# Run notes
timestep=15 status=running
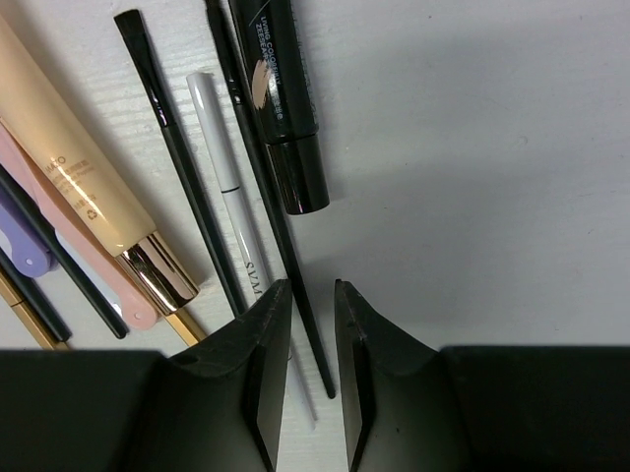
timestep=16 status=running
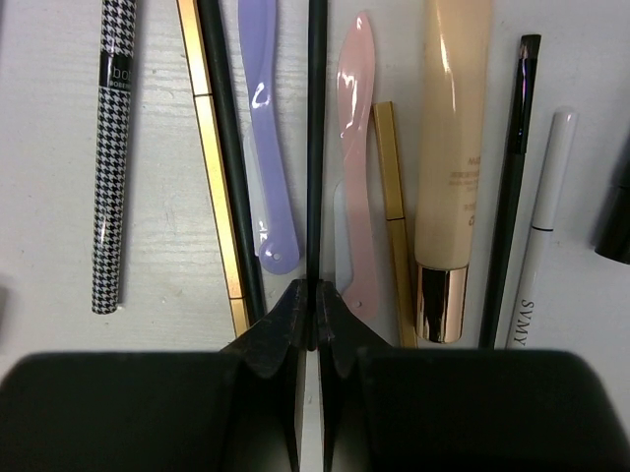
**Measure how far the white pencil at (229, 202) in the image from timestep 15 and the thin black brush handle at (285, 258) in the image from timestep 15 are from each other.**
2.9 cm

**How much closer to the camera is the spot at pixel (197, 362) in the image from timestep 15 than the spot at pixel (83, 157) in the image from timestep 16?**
6.7 cm

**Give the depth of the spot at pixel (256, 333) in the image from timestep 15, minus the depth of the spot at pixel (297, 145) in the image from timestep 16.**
-4.1 cm

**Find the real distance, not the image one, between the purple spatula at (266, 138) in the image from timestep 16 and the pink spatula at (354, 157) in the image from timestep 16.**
3.1 cm

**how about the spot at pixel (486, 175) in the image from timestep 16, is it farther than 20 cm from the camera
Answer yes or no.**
no

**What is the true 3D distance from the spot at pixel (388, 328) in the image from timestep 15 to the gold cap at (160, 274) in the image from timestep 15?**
8.7 cm

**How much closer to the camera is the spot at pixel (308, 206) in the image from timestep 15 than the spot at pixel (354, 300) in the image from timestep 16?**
2.1 cm

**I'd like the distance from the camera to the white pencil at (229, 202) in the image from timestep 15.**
14.0 cm

